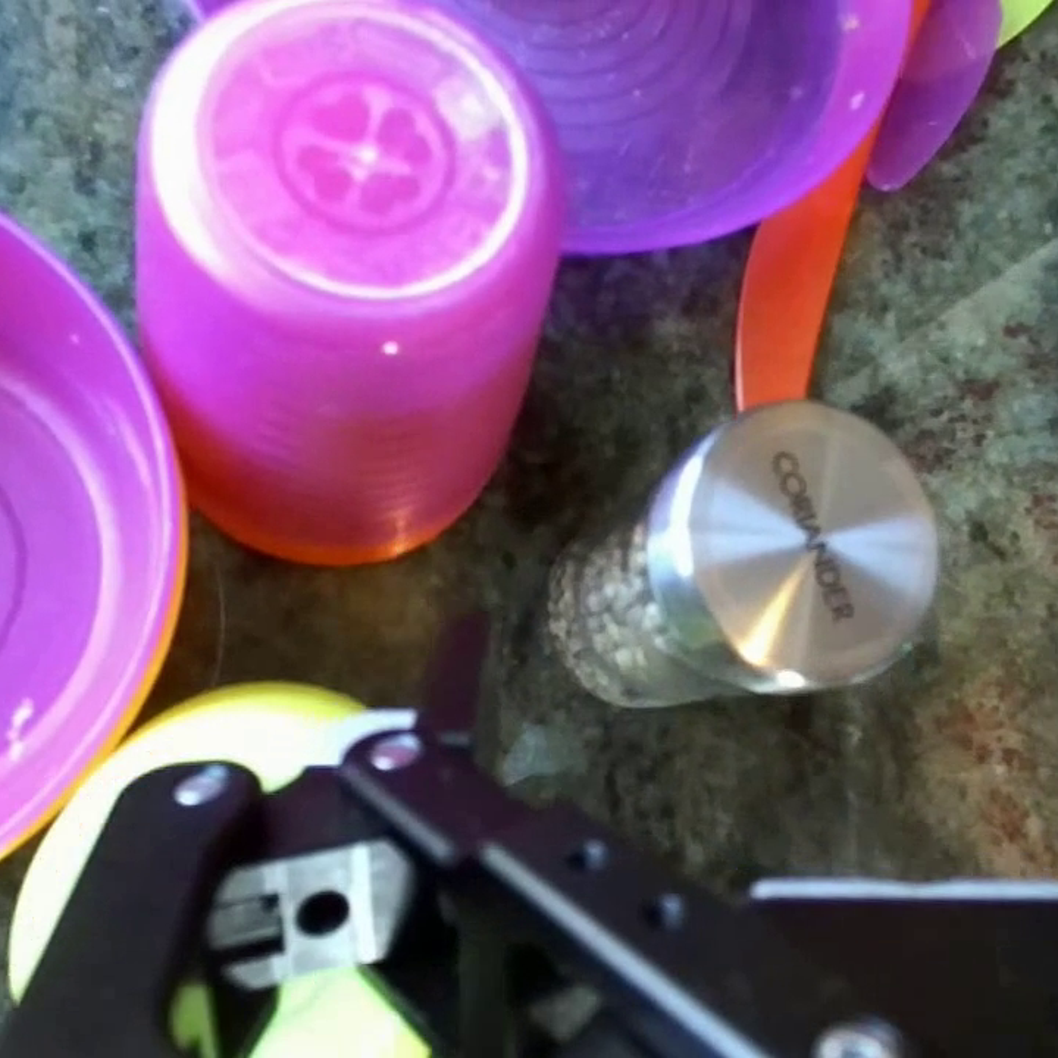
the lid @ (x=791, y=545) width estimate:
4 cm
